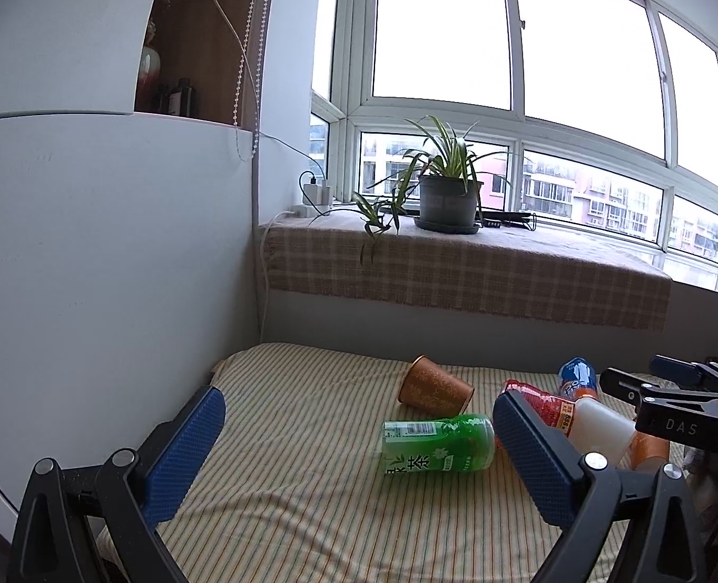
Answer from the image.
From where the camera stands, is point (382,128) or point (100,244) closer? point (100,244)
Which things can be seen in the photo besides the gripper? Green container, brown cup, red container, blue can, white container, potted plant, striped cloth, windows
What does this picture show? A gripper's two jaws reach over a striped cloth with a few containers lying on it, near a window with a potted plant on the sill.
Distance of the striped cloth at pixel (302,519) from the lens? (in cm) 24.5 cm
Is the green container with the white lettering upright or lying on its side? Lying on its side
